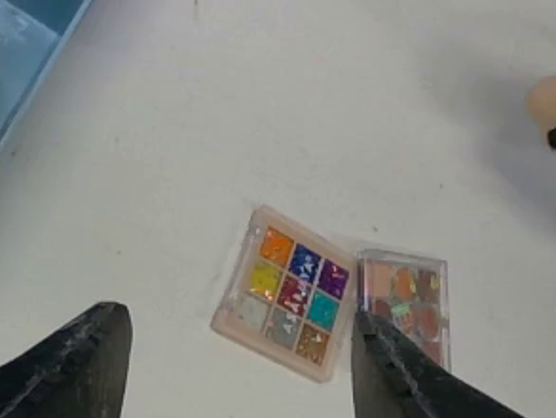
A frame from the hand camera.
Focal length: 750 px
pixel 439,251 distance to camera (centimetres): 46
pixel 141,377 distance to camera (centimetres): 34
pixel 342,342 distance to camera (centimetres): 41
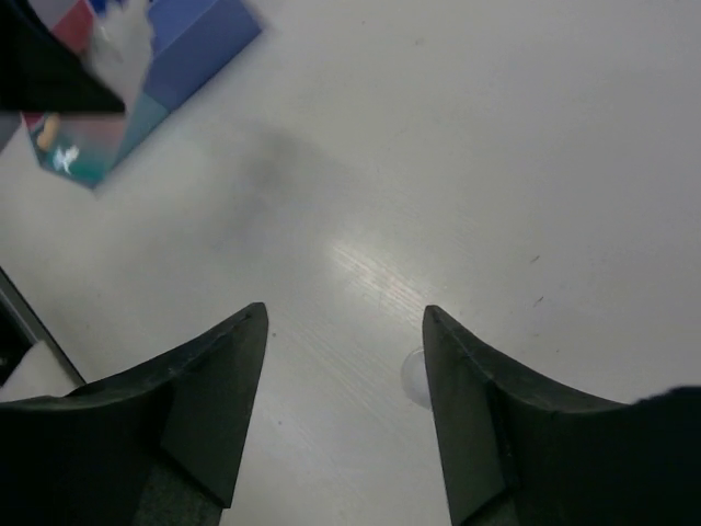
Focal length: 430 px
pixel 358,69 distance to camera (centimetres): 50
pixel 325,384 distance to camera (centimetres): 41
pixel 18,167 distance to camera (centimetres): 69
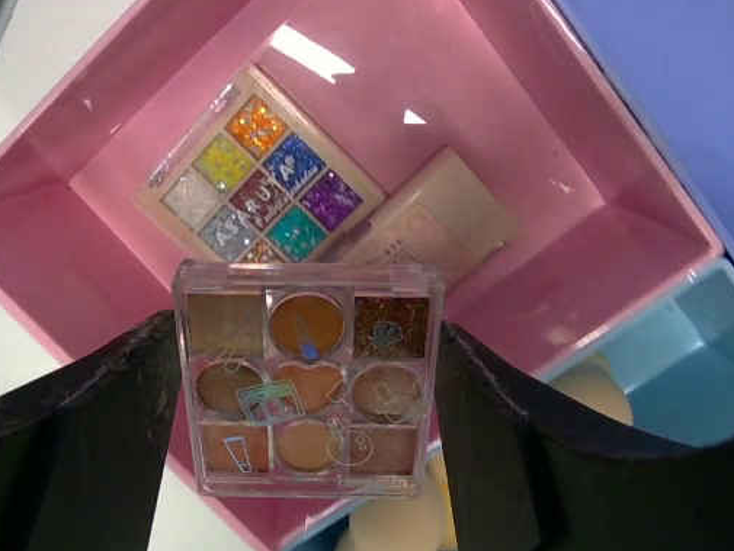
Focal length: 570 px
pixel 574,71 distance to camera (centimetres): 15
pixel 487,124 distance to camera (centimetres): 21
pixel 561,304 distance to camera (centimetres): 19
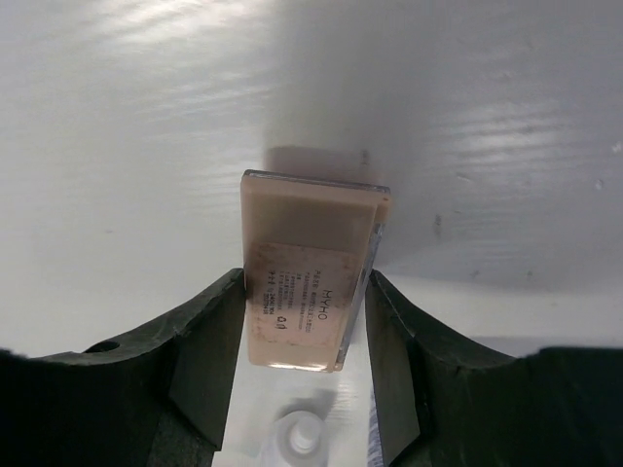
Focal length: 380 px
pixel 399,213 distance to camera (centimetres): 13
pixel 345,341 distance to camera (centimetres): 16
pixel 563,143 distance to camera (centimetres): 11
